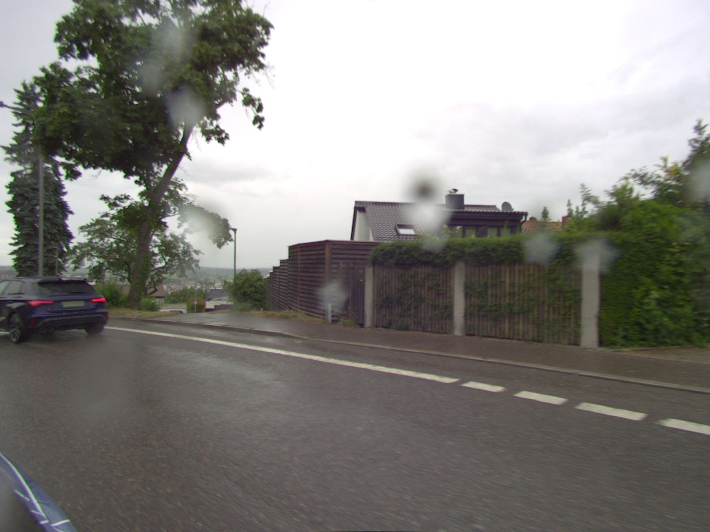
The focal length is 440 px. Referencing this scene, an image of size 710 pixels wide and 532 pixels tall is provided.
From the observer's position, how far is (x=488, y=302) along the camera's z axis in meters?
8.41

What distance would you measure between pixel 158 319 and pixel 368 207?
659 inches

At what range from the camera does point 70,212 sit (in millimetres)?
30355

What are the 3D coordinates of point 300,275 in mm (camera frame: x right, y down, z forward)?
(-1611, 292, 13315)

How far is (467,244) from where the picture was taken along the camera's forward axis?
8674 millimetres

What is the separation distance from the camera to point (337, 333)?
10966mm

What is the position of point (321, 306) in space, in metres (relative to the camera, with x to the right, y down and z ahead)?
(-0.88, 1.04, 11.70)

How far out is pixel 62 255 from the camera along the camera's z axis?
30732mm

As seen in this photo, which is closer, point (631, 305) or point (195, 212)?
point (631, 305)

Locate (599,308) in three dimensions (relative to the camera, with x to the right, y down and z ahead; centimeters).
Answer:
(397, 68, 701)

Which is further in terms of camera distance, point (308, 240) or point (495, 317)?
point (308, 240)

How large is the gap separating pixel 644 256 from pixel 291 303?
1022 cm

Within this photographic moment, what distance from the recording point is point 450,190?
26195 mm

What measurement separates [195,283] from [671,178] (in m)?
43.3

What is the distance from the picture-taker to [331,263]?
37.1ft

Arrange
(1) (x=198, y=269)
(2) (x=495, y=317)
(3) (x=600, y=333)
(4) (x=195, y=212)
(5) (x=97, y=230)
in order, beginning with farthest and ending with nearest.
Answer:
(1) (x=198, y=269), (5) (x=97, y=230), (4) (x=195, y=212), (2) (x=495, y=317), (3) (x=600, y=333)

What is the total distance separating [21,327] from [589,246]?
1126cm

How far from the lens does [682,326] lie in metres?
7.04

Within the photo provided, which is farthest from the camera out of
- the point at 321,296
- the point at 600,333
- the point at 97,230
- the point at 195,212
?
the point at 97,230

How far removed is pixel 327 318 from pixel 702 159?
8557mm

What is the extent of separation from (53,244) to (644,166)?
3354 cm

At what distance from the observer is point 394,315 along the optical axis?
10030mm

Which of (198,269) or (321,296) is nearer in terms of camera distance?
(321,296)
